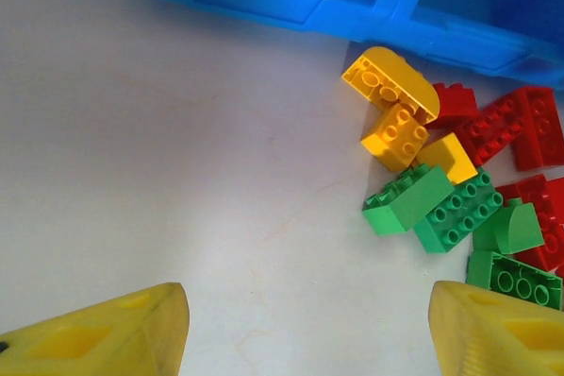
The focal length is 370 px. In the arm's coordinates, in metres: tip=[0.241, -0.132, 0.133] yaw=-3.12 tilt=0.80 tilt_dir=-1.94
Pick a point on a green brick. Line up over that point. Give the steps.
Green brick: pixel (392, 211)
Going straight down, the gripper lands at: (228, 283)
Error right in the picture ~ 0.085 m
Error up in the picture ~ 0.038 m
Picture right, in the arm's axes = (cos(yaw), sin(yaw)) = (cos(-3.12), sin(-3.12)) = (-1.000, -0.022)
Picture up, in the arm's axes = (-sin(yaw), cos(yaw)) = (0.022, -1.000)
Move = error right * picture right + error up * picture up = 0.085 * (-1.000, -0.022) + 0.038 * (0.022, -1.000) = (-0.084, -0.040) m
Goal = tip + move = (0.241, -0.132) + (-0.084, -0.040) = (0.157, -0.172) m
Length of the move = sqrt((-0.084)**2 + (-0.040)**2) = 0.093 m
Lined up before moving (within 0.02 m)? 0.093 >= 0.02, so no
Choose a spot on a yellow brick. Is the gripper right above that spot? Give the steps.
Yellow brick: pixel (380, 74)
Going straight down, the gripper lands at: (228, 283)
Error right in the picture ~ 0.086 m
Error up in the picture ~ 0.126 m
Picture right, in the arm's axes = (cos(yaw), sin(yaw)) = (cos(-3.12), sin(-3.12)) = (-1.000, -0.022)
Picture up, in the arm's axes = (-sin(yaw), cos(yaw)) = (0.022, -1.000)
Move = error right * picture right + error up * picture up = 0.086 * (-1.000, -0.022) + 0.126 * (0.022, -1.000) = (-0.083, -0.128) m
Goal = tip + move = (0.241, -0.132) + (-0.083, -0.128) = (0.158, -0.260) m
Length of the move = sqrt((-0.083)**2 + (-0.128)**2) = 0.153 m
Lined up (within 0.02 m)? 0.153 >= 0.02, so no
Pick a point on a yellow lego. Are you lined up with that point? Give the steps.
Yellow lego: pixel (445, 153)
Going straight down, the gripper lands at: (228, 283)
Error right in the picture ~ 0.133 m
Error up in the picture ~ 0.079 m
Picture right, in the arm's axes = (cos(yaw), sin(yaw)) = (cos(-3.12), sin(-3.12)) = (-1.000, -0.022)
Picture up, in the arm's axes = (-sin(yaw), cos(yaw)) = (0.022, -1.000)
Move = error right * picture right + error up * picture up = 0.133 * (-1.000, -0.022) + 0.079 * (0.022, -1.000) = (-0.131, -0.082) m
Goal = tip + move = (0.241, -0.132) + (-0.131, -0.082) = (0.110, -0.214) m
Length of the move = sqrt((-0.131)**2 + (-0.082)**2) = 0.155 m
Lined up (within 0.02 m)? 0.155 >= 0.02, so no
